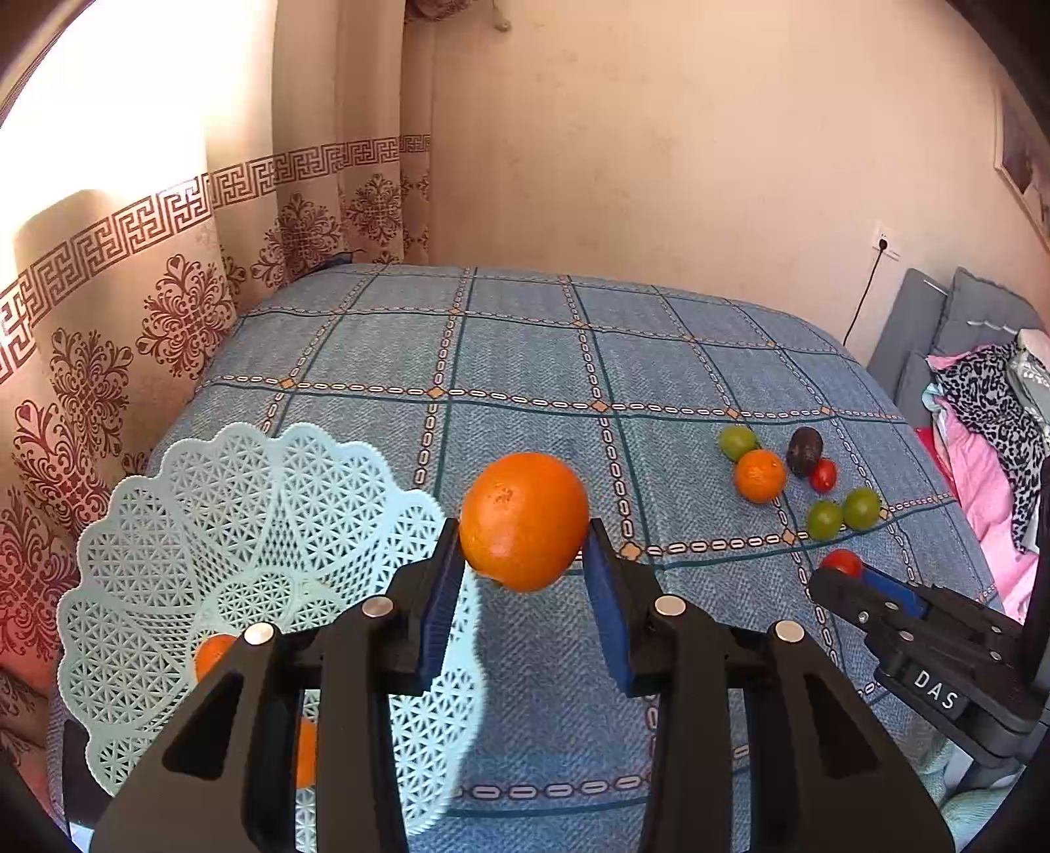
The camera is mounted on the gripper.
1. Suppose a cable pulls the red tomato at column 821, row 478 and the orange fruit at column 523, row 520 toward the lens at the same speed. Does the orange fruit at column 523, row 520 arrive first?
Yes
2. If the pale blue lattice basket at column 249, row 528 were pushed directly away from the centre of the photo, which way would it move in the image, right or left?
Left
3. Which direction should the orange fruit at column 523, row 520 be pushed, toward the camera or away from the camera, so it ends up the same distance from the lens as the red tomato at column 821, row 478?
Away from the camera
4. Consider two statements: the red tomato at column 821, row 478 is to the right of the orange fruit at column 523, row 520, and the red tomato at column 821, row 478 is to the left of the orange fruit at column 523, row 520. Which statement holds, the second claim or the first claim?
The first claim
